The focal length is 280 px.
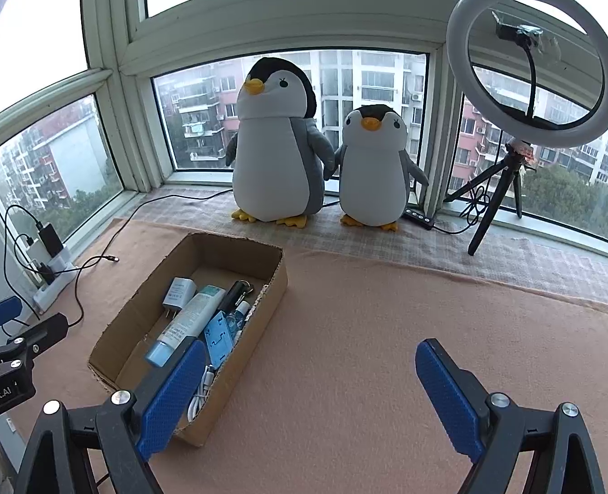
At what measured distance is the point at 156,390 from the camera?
0.228 feet

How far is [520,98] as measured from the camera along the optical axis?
344 mm

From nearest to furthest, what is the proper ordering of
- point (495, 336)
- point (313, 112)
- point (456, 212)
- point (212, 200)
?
point (495, 336) < point (313, 112) < point (456, 212) < point (212, 200)

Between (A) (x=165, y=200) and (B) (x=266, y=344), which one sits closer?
(B) (x=266, y=344)

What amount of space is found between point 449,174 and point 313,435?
50.5 centimetres

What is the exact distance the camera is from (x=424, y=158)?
47.1 cm

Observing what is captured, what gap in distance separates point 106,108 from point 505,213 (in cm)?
98.1

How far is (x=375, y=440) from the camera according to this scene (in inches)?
9.05

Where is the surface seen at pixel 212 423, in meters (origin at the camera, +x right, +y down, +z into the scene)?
(-0.098, 0.185, 0.242)

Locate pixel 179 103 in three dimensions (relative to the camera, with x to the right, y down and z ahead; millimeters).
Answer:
(-315, -367, 591)

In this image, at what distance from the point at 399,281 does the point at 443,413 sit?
1.096 ft

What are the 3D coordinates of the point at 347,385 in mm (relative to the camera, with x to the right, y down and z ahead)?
(49, 154, 282)

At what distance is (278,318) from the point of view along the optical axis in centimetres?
36.1

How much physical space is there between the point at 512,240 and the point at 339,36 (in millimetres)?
501

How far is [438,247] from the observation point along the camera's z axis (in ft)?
1.477

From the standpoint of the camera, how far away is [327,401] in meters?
0.269

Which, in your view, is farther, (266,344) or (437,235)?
(437,235)

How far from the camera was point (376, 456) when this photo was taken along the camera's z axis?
0.707 feet

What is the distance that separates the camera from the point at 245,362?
0.307m

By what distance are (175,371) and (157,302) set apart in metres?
0.325

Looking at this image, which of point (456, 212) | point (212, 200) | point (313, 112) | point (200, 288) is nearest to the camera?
point (200, 288)

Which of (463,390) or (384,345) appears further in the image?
(384,345)

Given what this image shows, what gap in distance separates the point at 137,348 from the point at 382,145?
469 mm
